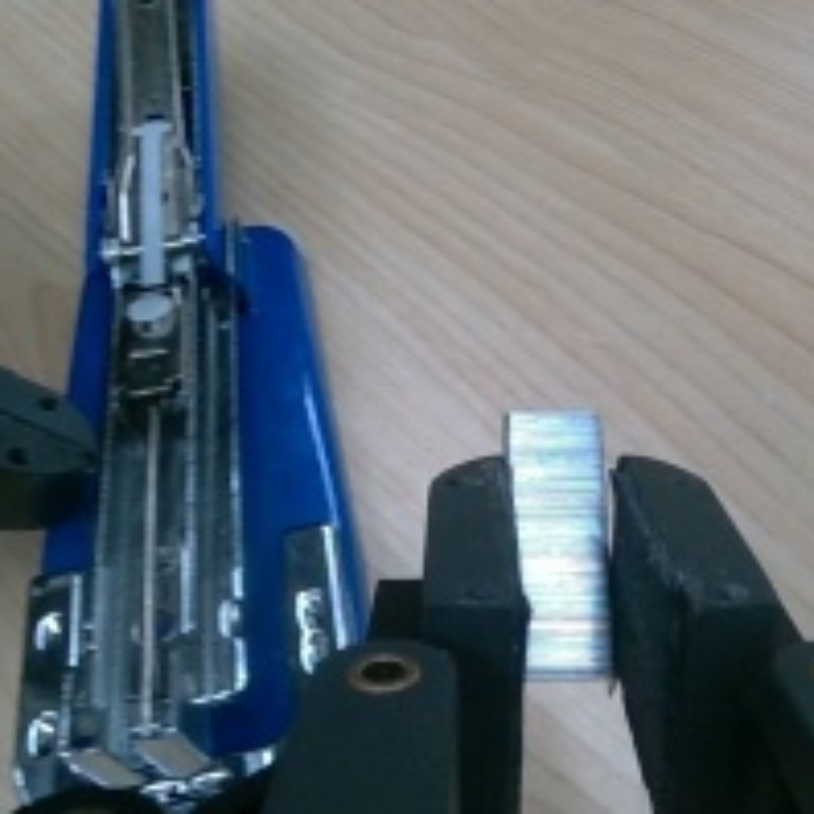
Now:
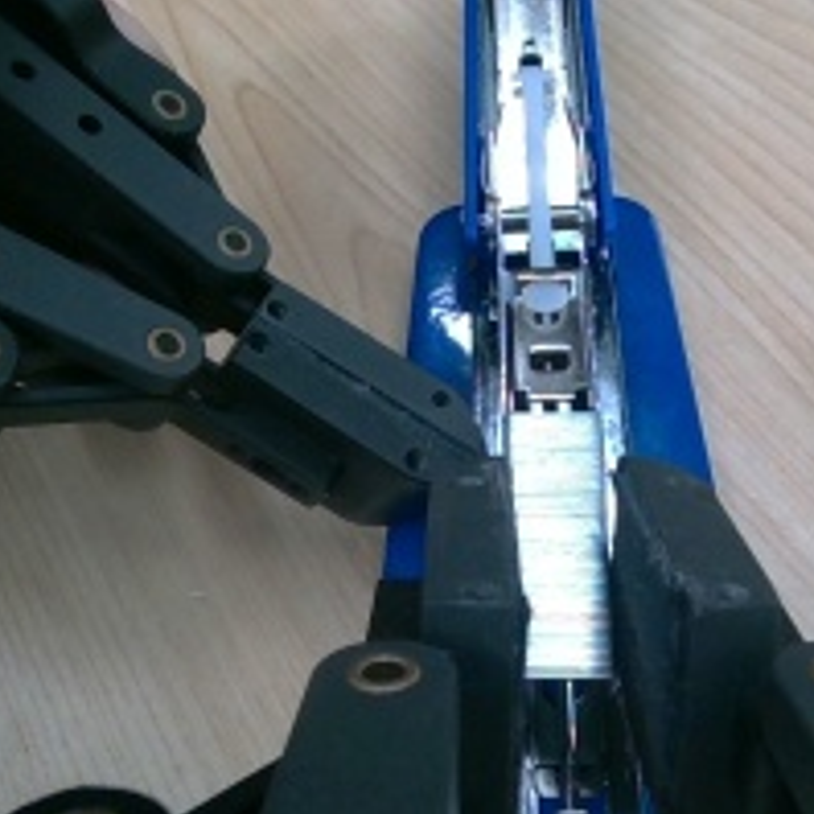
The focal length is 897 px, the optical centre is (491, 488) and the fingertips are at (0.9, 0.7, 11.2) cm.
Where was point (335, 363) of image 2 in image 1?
out of view
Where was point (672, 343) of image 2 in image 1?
[294, 340]
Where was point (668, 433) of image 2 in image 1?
[282, 414]
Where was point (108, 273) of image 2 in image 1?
out of view
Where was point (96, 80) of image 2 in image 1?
out of view
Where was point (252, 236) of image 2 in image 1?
out of view
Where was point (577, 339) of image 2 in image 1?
[178, 341]
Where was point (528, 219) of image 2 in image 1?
[143, 247]
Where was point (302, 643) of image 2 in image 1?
out of view
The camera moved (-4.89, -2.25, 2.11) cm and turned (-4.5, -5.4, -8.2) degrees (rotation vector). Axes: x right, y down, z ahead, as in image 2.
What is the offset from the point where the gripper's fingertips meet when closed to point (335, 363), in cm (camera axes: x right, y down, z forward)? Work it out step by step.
Match in image 1: out of view, so can't triangulate
Depth ~ 12.5 cm
Right of the camera = (x - centre x) * depth / focal length = (335 - 491) * 12.5 / 897 = -2.2 cm
Down from the camera = (y - centre y) * depth / focal length = (363 - 488) * 12.5 / 897 = -1.7 cm
From the fingertips = (right, down, depth) - fingertips = (-2.2, -1.7, 12.5) - (0.9, 0.7, 11.2) = (-3.1, -2.4, 1.3) cm
Would the fingertips close on that exact spot? no
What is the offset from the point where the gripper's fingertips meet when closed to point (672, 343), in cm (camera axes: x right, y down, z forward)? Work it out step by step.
Match in image 1: (294, 340)
Lens distortion: small
Corrected for the turn = (294, 340) rotated by (4.5, 5.4, 8.2) degrees = (406, 249)
Disparity in x = 406 - 672 = -266 px
Pixels from centre = 406 - 491 = -85 px
Depth = (focal length * move right - pixels from centre * move ahead) / disparity = (897 * (-4.89) - (-85) * 2.11) / (-266) = (-4386.33 - (-179.35)) / (-266) = -4206.98 / (-266) = 15.8 cm
Right of the camera = (x - centre x) * depth / focal length = (672 - 491) * 15.8 / 897 = 3.2 cm
Down from the camera = (y - centre y) * depth / focal length = (343 - 488) * 15.8 / 897 = -2.6 cm
From the fingertips = (right, down, depth) - fingertips = (3.2, -2.6, 15.8) - (0.9, 0.7, 11.2) = (2.3, -3.3, 4.6) cm
Would the fingertips close on that exact spot? no
